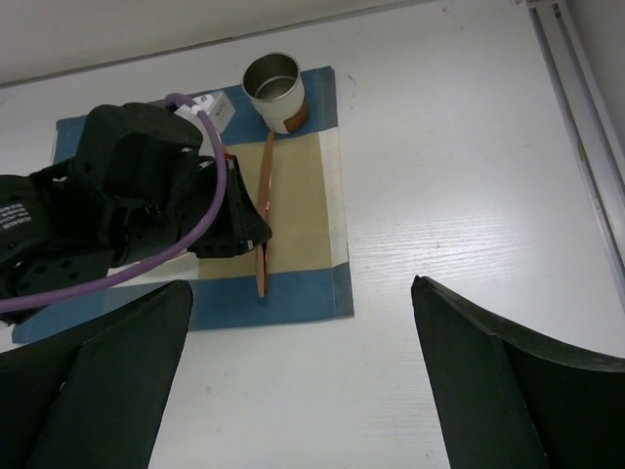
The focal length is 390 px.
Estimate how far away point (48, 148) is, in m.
0.633
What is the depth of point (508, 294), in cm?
42.9
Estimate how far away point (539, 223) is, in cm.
44.8
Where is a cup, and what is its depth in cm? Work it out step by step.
Pixel: (271, 83)
Edge pixels: (259, 57), (301, 126)
Size in pixels = √((301 − 259)² + (126 − 57)²) = 81 px
True size ≈ 10.4 cm
Distance = focal length × true size ÷ size in pixels = 390 × 10.4 ÷ 81 = 50.1 cm
